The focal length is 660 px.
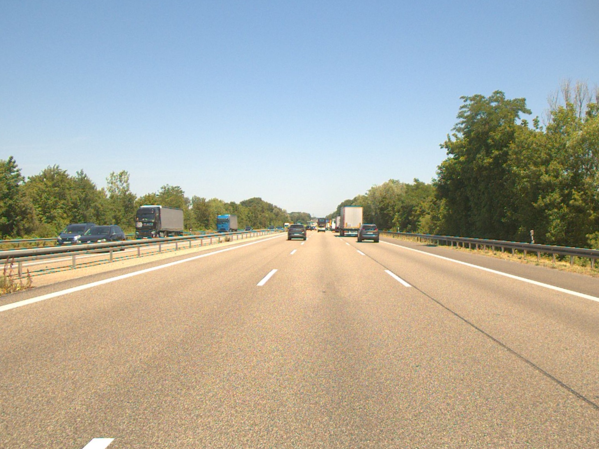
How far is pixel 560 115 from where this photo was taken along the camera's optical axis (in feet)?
137

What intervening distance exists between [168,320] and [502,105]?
41.8m

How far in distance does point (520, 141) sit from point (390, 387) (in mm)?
36507

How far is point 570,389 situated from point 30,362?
564 cm

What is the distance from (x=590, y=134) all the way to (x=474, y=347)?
33.5 metres

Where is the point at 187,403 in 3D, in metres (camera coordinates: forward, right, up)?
(5.84, -0.97, -1.48)

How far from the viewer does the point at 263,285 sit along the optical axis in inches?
655

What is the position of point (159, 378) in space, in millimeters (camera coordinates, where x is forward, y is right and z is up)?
(6693, -1391, -1458)

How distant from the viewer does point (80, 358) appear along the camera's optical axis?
7579mm

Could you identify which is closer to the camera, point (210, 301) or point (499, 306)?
point (499, 306)

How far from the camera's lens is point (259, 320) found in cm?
1051

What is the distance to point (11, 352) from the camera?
26.1 feet

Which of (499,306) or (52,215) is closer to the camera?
(499,306)

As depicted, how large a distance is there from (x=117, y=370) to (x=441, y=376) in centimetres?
334

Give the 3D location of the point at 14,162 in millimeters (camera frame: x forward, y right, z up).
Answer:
(67907, -28395, 5847)

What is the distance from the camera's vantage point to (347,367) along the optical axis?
7136 mm

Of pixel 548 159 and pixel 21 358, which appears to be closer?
pixel 21 358

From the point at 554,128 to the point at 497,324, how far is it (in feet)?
121

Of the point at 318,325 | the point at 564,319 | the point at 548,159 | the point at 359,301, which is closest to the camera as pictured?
the point at 318,325

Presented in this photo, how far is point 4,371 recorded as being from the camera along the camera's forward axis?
272 inches

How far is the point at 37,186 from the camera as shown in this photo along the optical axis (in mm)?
80407

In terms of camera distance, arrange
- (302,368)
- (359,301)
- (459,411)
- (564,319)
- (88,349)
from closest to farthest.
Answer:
(459,411) → (302,368) → (88,349) → (564,319) → (359,301)

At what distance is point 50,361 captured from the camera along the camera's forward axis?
297 inches
